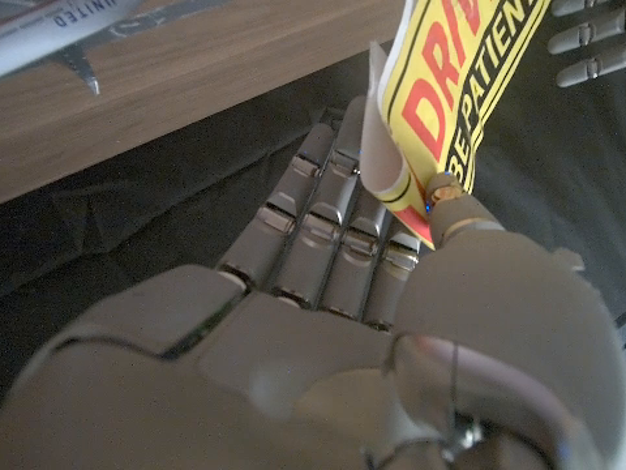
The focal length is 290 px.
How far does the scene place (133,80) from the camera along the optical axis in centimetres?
27.6

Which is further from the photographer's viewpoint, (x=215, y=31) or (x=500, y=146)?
(x=500, y=146)

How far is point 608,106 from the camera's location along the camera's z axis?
0.563 metres

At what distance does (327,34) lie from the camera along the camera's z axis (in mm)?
360

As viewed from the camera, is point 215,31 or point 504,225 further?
point 504,225

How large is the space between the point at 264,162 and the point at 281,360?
0.452m

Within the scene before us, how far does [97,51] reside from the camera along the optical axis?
22.2cm

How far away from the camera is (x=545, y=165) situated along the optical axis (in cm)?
56.1

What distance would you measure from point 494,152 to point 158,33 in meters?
0.571

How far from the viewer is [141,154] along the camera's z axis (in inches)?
18.35

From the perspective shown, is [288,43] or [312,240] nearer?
[312,240]

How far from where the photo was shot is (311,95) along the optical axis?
0.484 m

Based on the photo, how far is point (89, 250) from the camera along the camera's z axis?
0.472 meters

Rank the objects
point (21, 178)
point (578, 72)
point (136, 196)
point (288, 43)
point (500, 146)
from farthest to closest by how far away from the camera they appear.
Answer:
point (500, 146) → point (136, 196) → point (21, 178) → point (288, 43) → point (578, 72)

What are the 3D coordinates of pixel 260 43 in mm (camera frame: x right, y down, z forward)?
(-50, -177, 309)

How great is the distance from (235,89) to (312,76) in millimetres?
139

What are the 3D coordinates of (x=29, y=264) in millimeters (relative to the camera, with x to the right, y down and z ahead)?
(-382, 39, 466)

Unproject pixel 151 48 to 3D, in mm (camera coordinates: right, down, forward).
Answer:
(-117, -128, 244)

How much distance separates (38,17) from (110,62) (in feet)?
0.306

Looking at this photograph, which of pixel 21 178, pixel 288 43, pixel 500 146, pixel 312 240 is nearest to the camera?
pixel 312 240

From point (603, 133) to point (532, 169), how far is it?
0.677 feet

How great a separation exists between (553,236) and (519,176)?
16.6 cm

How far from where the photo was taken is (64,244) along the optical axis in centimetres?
46.8
